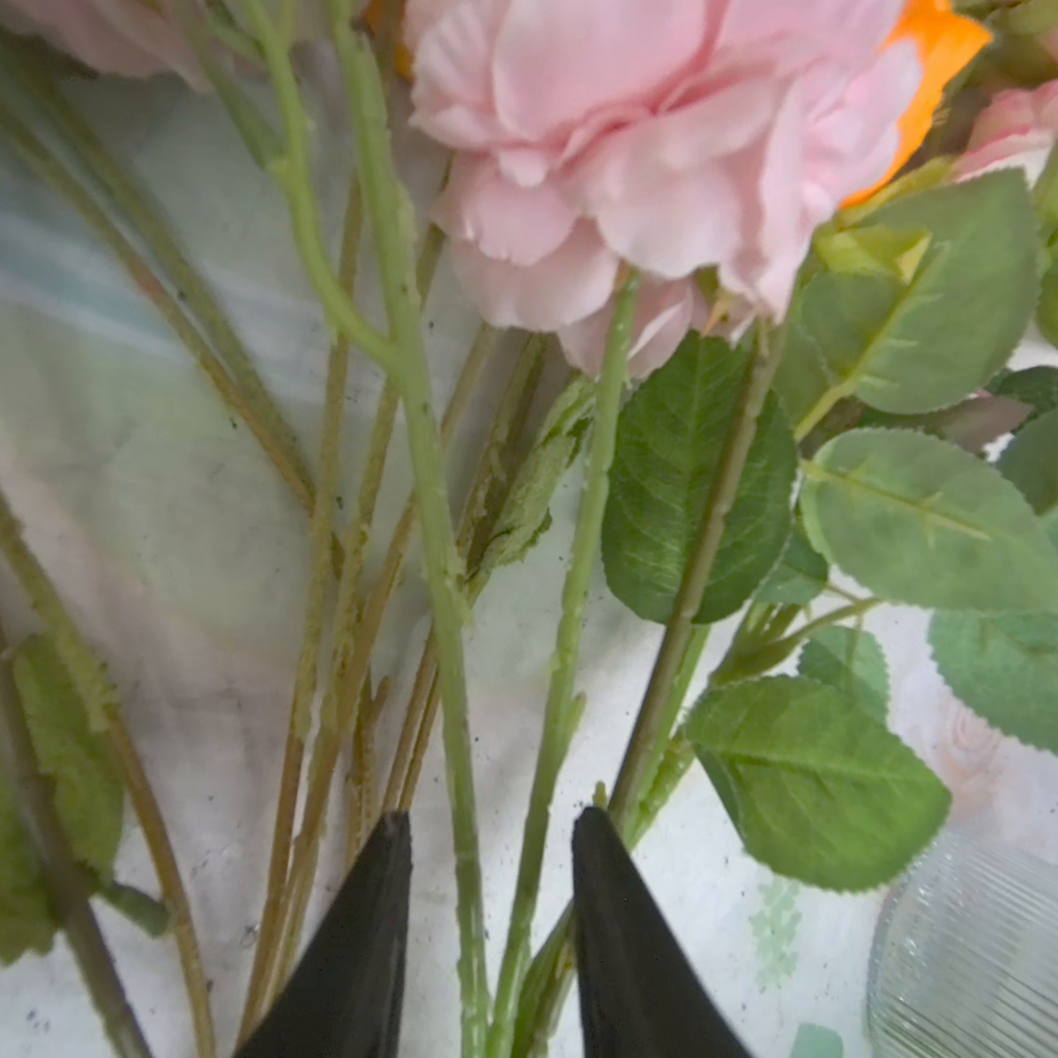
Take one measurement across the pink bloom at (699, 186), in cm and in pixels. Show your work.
Real span ~ 6.7 cm
Opposite edges: (447, 186), (864, 186)
Apparent span = 864 - 447 = 417 px
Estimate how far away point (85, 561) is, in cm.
10.1
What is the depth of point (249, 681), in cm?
11.2
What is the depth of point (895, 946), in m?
0.198
